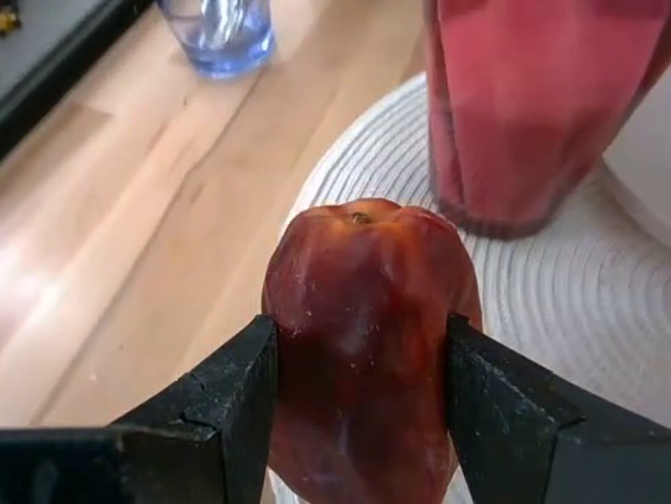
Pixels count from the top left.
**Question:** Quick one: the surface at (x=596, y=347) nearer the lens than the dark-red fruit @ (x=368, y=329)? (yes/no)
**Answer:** no

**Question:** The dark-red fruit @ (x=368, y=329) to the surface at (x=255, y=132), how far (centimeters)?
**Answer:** 20.2

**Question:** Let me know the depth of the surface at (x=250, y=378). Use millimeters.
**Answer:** 75

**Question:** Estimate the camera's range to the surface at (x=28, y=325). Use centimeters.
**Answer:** 21.3

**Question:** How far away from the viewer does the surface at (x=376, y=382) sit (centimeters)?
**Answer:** 8.9

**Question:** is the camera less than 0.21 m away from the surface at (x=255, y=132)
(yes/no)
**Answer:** no

